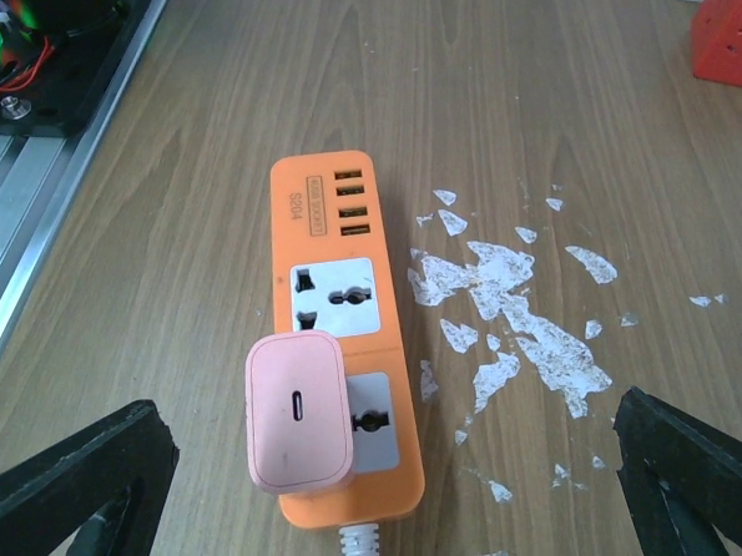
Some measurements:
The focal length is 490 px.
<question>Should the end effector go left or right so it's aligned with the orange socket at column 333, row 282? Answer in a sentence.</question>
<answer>I'd say left.</answer>
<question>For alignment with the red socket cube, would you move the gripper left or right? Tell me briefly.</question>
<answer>Looks like right.</answer>
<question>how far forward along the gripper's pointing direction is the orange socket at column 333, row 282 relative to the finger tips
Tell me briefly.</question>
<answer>Around 10.3 centimetres to go.</answer>
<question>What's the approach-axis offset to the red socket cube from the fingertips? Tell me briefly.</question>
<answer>Looks like 24.4 centimetres.</answer>
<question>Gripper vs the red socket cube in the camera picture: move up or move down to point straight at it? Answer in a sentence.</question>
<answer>Move the hand up.</answer>
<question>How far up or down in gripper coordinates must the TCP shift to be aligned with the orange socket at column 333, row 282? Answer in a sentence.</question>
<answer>The gripper should go 2.5 centimetres down.</answer>
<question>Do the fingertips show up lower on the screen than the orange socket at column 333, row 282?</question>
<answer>Yes.</answer>
